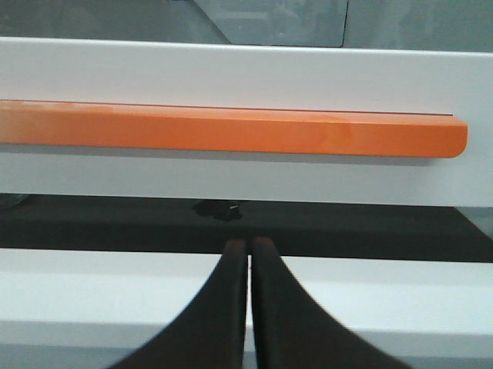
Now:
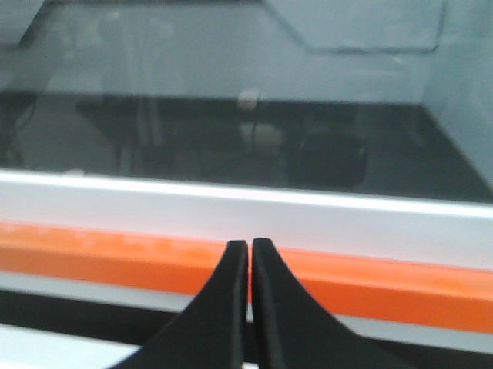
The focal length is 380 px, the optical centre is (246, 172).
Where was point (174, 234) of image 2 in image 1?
[75, 95]
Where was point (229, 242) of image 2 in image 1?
on the gripper
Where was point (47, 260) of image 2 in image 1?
out of view
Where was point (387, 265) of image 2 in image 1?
[276, 110]
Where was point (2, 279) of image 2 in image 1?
out of view
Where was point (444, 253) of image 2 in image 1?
[323, 95]
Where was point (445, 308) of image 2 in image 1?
[324, 134]
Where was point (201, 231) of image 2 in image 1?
[103, 89]
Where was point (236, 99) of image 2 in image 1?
hidden
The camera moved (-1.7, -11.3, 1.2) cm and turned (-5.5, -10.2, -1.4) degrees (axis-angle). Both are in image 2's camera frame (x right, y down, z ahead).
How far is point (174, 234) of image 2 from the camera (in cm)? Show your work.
In image 1: (75, 95)
Lens distortion: small
Without the rotation = (75, 95) rotated by (5.5, 10.2, 1.4) degrees = (150, 59)
Disparity in y = 59 − 234 = -175 px
Pixels from centre = 59 − 172 = -113 px
Depth = (focal length × move down − pixels from centre × move ahead) ÷ disparity = (380 × (-11.3) − (-113) × 1.2) ÷ (-175) = (-4294 − (-135.6)) ÷ (-175) = -4158.4 ÷ (-175) = 23.8 cm
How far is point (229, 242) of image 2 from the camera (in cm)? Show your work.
In image 1: it moves with the camera, so can't triangulate
Estimated depth ≈ 11.8 cm
